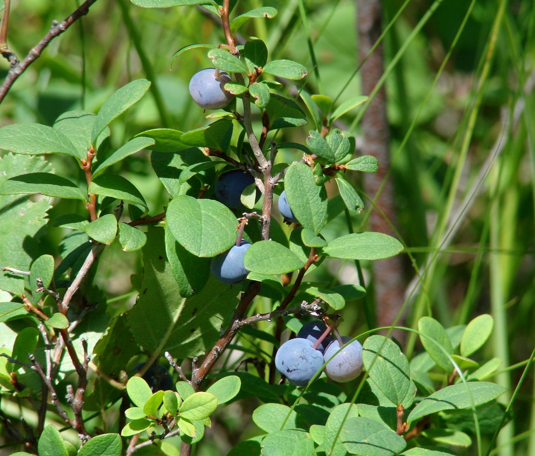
**Whats the length of the oval green leaf near (457, 398)
Roughly is fine.**
about 19 millimetres

**Does the green leaf near (175, 312) measure less than 10 millimetres from side to side?**
no

**The oval green leaf near (457, 398) and the green leaf near (175, 312): which is further from the camera?**
the green leaf

